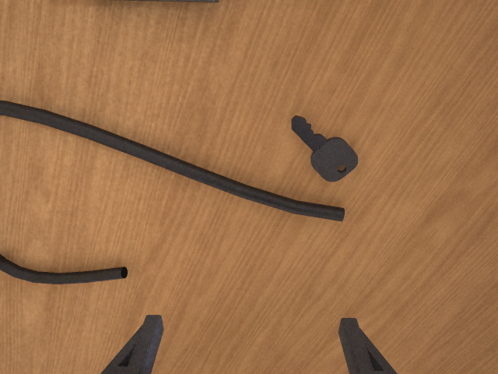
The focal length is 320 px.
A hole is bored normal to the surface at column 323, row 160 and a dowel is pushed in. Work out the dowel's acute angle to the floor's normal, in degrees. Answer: ~0°
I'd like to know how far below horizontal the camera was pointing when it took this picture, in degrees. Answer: ~62°
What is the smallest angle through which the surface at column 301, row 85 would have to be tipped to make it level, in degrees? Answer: ~0°
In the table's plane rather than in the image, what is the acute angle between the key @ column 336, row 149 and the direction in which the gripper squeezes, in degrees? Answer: ~44°
